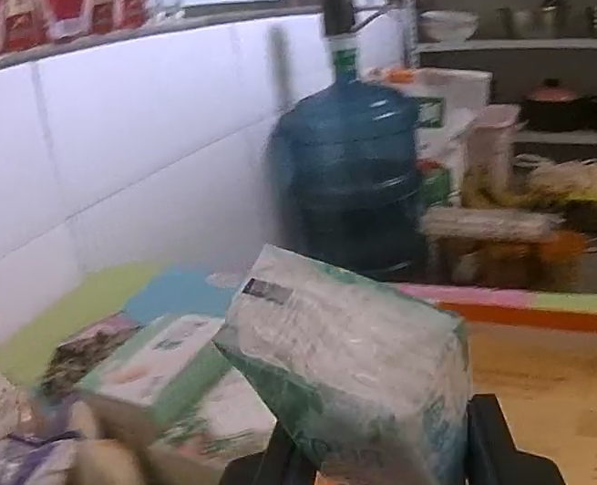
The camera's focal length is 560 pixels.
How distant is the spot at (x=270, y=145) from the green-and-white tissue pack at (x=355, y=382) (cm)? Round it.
About 102 cm, straight-line.
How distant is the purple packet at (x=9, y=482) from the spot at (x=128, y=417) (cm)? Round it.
About 8 cm, straight-line.
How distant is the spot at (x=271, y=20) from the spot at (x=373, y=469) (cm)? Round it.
About 109 cm, straight-line.
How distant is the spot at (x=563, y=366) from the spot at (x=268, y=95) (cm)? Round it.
About 85 cm, straight-line.
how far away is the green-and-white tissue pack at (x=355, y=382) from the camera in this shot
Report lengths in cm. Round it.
9 cm.
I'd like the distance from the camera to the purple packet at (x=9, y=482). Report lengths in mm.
It's roughly 237 mm from the lens.
